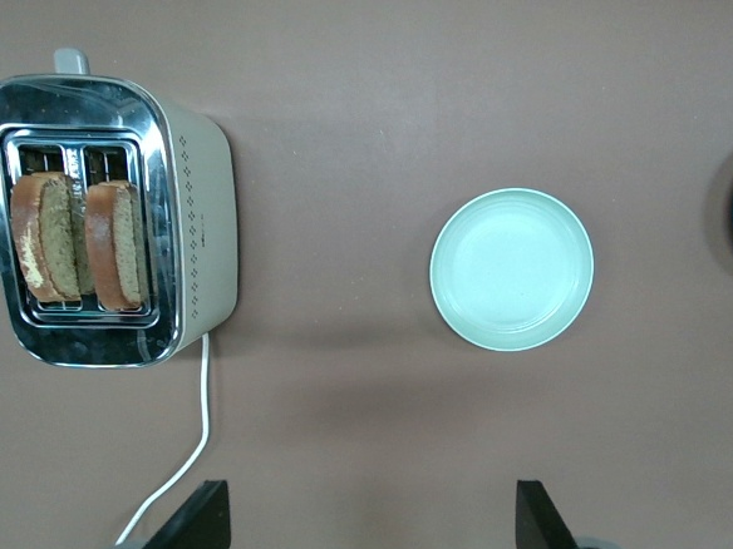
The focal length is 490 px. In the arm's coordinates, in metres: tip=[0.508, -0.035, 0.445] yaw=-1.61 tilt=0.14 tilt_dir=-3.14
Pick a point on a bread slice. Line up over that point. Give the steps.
Bread slice: at (43, 194)
Going straight down, the gripper lands at: (395, 273)
Offset right in the image ≈ -0.264 m
Offset up in the image ≈ 0.102 m
Image right, in the arm's axes = (cos(yaw), sin(yaw)) = (cos(-1.61), sin(-1.61)) = (-0.039, -0.999)
Image up, in the arm's axes = (-sin(yaw), cos(yaw)) = (0.999, -0.039)
Move = offset right * image right + offset up * image up = -0.264 * (-0.039, -0.999) + 0.102 * (0.999, -0.039) = (0.112, 0.260) m
New position = tip + move = (0.508, -0.035) + (0.112, 0.260) = (0.620, 0.225) m
Distance to move = sqrt(0.112^2 + 0.260^2) = 0.283 m
Lined up before the move (within 0.02 m)? 0.283 >= 0.02, so no
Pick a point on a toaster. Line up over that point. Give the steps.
Toaster: at (84, 125)
Going straight down, the gripper lands at: (395, 273)
Offset right in the image ≈ -0.245 m
Offset up in the image ≈ 0.157 m
Image right, in the arm's axes = (cos(yaw), sin(yaw)) = (cos(-1.61), sin(-1.61)) = (-0.039, -0.999)
Image up, in the arm's axes = (-sin(yaw), cos(yaw)) = (0.999, -0.039)
Move = offset right * image right + offset up * image up = -0.245 * (-0.039, -0.999) + 0.157 * (0.999, -0.039) = (0.166, 0.239) m
New position = tip + move = (0.508, -0.035) + (0.166, 0.239) = (0.674, 0.204) m
Distance to move = sqrt(0.166^2 + 0.239^2) = 0.291 m
Lined up before the move (within 0.02 m)? 0.291 >= 0.02, so no
